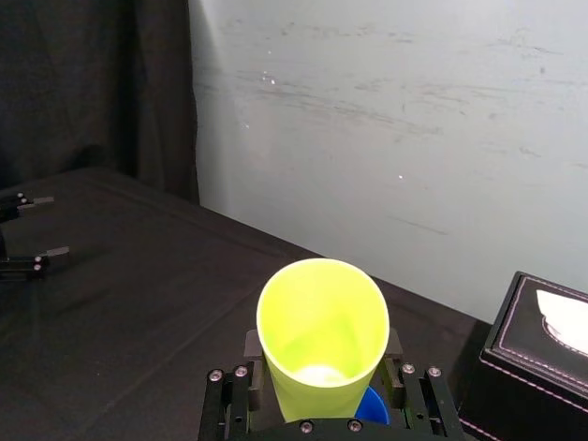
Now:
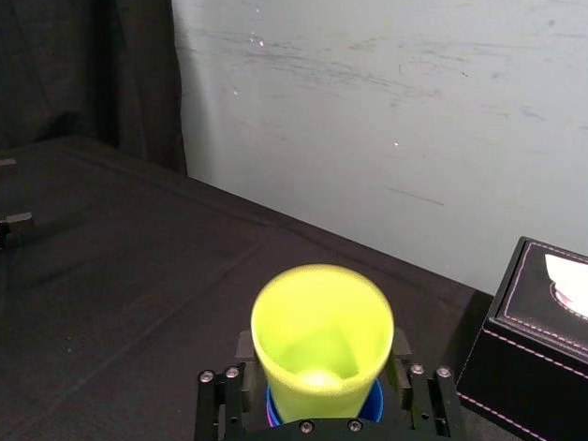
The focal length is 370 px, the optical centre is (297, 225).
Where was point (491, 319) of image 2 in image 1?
[487, 350]
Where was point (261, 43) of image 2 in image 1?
[273, 81]
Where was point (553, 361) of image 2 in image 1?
[544, 390]
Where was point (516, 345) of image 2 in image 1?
[510, 374]
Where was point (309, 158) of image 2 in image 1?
[317, 188]
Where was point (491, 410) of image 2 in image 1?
[491, 437]
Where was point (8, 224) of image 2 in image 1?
[48, 257]
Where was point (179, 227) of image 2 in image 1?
[196, 256]
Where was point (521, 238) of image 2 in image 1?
[517, 272]
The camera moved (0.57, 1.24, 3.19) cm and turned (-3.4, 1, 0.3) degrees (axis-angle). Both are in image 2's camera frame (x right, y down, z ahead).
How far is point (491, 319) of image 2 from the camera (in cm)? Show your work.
Same point in image 1: (487, 350)
Lens distortion: small
Without the rotation = (487, 350) rotated by (3.4, -1, -0.3) degrees = (476, 324)
Parallax in x = 476 - 491 = -15 px
Pixels from centre = 476 - 297 = 179 px
Depth = (focal length * move right - pixels from centre * move ahead) / parallax = (370 * 0.57 - 179 * 3.19) / (-15) = (210.9 - 571.01) / (-15) = -360.11 / (-15) = 24.0 cm
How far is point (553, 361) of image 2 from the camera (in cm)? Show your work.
Same point in image 1: (544, 390)
Lens distortion: small
Without the rotation = (544, 390) rotated by (3.4, -1, -0.3) degrees = (530, 361)
Parallax in x = 530 - 553 = -23 px
Pixels from centre = 530 - 297 = 233 px
Depth = (focal length * move right - pixels from centre * move ahead) / parallax = (370 * 0.57 - 233 * 3.19) / (-23) = (210.9 - 743.27) / (-23) = -532.37 / (-23) = 23.1 cm
